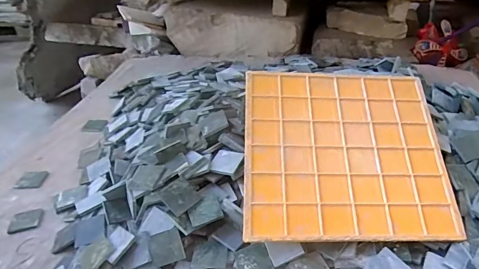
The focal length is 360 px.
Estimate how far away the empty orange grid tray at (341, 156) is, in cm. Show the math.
Edges: (242, 217), (462, 219)
Physical size ≈ 36.2 cm
Size in pixels = √((462 - 242)² + (219 - 217)²) = 220 px
Distance = focal length · physical size / size in pixels = 360 · 36.2 / 220 = 59.2 cm
